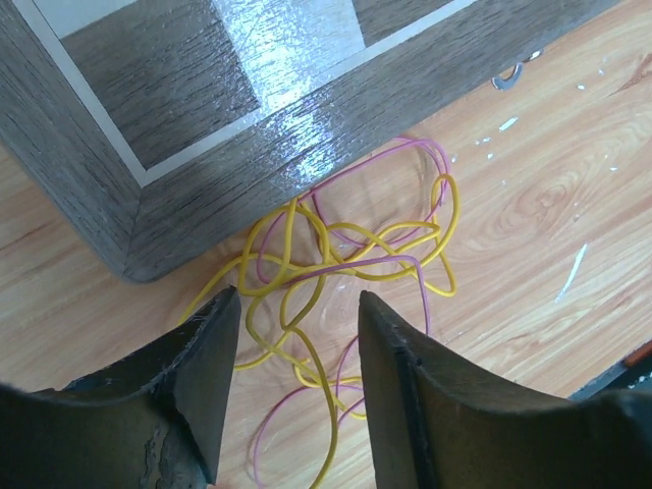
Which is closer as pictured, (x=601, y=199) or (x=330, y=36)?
(x=330, y=36)

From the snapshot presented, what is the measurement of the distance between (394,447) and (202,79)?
0.090 metres

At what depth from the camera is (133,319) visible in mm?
140

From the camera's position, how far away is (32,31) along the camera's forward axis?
0.260 feet

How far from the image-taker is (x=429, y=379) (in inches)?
3.09

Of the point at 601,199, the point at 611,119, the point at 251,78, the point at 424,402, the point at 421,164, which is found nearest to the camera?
the point at 424,402

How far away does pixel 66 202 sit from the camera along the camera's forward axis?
3.70 inches

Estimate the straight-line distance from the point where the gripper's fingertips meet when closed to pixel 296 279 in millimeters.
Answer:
14

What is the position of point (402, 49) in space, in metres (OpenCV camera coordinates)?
(0.020, -0.050, 0.115)

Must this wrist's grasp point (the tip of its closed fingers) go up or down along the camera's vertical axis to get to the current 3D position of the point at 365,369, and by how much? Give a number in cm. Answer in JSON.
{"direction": "down", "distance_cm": 1.8}

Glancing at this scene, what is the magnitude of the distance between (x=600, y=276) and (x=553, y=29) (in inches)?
6.61

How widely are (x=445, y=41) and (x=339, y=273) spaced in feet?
0.284

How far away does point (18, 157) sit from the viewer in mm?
87

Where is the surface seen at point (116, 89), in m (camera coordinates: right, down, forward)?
(-0.044, -0.032, 0.089)

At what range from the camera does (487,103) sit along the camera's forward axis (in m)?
0.167

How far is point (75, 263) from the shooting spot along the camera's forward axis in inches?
4.89

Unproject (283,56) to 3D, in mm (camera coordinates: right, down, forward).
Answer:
(-10, -44, 102)

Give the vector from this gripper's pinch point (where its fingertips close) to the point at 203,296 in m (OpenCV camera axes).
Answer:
(-0.032, -0.001, -0.001)

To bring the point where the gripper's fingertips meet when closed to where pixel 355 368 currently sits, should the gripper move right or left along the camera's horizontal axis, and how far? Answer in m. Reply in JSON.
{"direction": "right", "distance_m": 0.023}

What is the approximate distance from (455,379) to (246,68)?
7.9 cm

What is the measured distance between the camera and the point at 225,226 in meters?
0.114

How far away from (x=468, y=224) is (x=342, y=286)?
0.061 metres

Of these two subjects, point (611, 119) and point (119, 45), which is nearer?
point (119, 45)

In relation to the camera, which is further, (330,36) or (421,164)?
(421,164)

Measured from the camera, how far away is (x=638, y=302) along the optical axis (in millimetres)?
286

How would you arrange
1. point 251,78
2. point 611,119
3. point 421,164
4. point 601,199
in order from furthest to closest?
point 601,199
point 611,119
point 421,164
point 251,78

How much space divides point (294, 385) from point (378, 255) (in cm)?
6.5
